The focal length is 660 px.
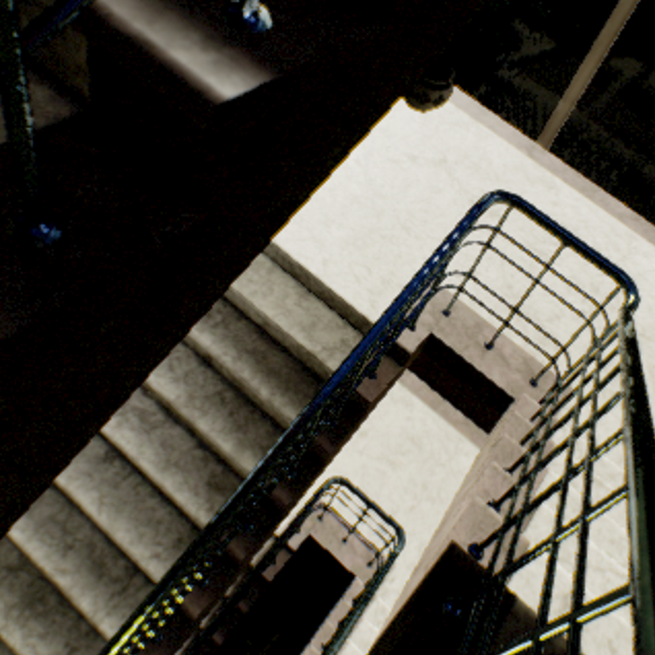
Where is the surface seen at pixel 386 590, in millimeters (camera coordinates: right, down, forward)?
(596, 2432, 6405)

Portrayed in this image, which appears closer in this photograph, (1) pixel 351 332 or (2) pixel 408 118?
(1) pixel 351 332

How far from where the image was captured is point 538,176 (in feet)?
15.6

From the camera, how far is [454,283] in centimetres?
396

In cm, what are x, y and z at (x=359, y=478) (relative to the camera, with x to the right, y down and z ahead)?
(37, 153, 696)

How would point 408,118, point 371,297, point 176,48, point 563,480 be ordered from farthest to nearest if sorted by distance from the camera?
point 408,118, point 371,297, point 563,480, point 176,48

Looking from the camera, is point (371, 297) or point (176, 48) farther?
point (371, 297)

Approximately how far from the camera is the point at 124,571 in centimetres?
376

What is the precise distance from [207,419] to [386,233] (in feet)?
4.96

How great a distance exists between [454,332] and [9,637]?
2740 mm

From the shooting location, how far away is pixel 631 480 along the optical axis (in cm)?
104

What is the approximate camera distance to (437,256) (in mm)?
2901

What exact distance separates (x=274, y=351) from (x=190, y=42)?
3158 millimetres

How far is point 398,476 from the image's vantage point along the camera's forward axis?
705 cm

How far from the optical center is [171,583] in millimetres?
2842

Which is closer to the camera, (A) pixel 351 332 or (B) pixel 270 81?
(B) pixel 270 81

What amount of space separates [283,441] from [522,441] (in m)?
1.06

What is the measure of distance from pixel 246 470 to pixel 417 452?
3938mm

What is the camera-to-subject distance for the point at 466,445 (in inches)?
292

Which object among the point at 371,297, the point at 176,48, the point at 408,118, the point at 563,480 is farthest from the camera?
the point at 408,118

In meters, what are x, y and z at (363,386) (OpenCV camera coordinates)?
(0.22, 0.31, 3.64)

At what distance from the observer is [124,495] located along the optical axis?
12.4ft

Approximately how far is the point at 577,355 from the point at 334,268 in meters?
1.55
